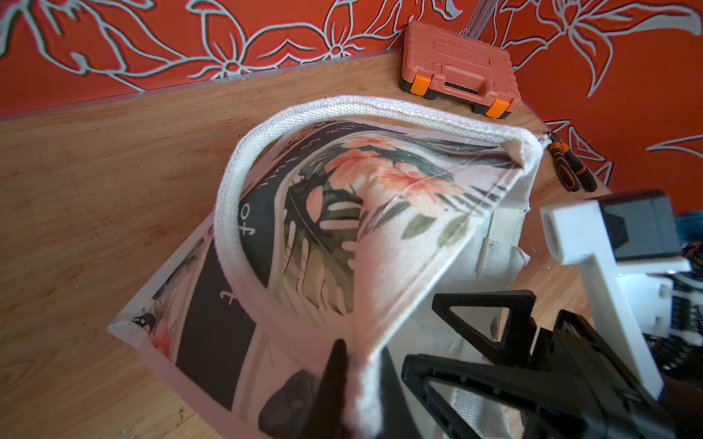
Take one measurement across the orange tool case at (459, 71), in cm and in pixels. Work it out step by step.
True size ≈ 26.6 cm
Endpoints: (403, 53), (518, 90)
Size in pixels = √((518 − 403)² + (90 − 53)²) = 121 px
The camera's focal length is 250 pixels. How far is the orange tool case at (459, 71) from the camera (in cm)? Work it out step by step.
Distance from the camera = focal length × true size ÷ size in pixels = 250 × 26.6 ÷ 121 = 55.0 cm
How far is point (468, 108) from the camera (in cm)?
57.2
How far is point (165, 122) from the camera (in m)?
0.401
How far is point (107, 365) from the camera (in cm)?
26.1
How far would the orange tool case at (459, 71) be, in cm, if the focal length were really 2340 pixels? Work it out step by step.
Distance from the camera = focal length × true size ÷ size in pixels = 2340 × 26.6 ÷ 121 = 514.4 cm
